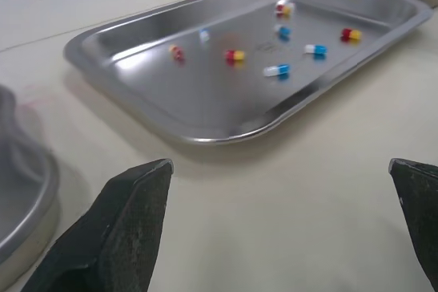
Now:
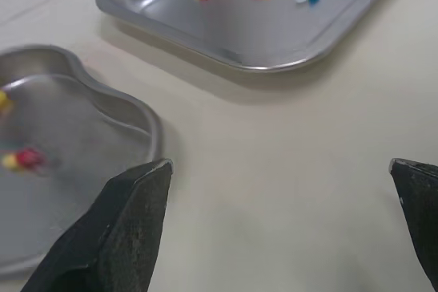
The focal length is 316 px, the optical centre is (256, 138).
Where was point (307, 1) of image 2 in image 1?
[277, 76]
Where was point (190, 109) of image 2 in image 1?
[115, 174]
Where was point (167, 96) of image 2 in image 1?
[98, 156]
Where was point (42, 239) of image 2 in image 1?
out of view
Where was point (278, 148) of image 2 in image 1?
[195, 234]
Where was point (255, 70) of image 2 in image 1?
[187, 141]
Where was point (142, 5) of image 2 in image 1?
[111, 60]
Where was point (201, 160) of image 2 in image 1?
hidden
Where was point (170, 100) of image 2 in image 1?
[99, 161]
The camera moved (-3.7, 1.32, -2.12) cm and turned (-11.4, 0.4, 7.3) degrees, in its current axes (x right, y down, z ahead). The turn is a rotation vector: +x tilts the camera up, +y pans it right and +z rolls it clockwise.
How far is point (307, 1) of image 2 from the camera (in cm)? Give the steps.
Match in image 1: (277, 76)
Lens distortion: small
Corrected for the turn = (277, 76) rotated by (11.4, -0.4, -7.3) degrees = (263, 5)
Shift in x = 263 - 307 = -44 px
Pixels from centre = 263 - 256 = 7 px
Depth = (focal length * move right - pixels from centre * move ahead) / shift = (316 * (-3.7) - 7 * (-2.12)) / (-44) = (-1169.2 - (-14.84)) / (-44) = -1154.36 / (-44) = 26.2 cm
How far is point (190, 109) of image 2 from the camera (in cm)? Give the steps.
Match in image 1: (115, 174)
Lens distortion: small
Corrected for the turn = (115, 174) rotated by (11.4, -0.4, -7.3) degrees = (115, 129)
Shift in x = 115 - 190 = -75 px
Pixels from centre = 115 - 256 = -141 px
Depth = (focal length * move right - pixels from centre * move ahead) / shift = (316 * (-3.7) - (-141) * (-2.12)) / (-75) = (-1169.2 - 298.92) / (-75) = -1468.12 / (-75) = 19.6 cm
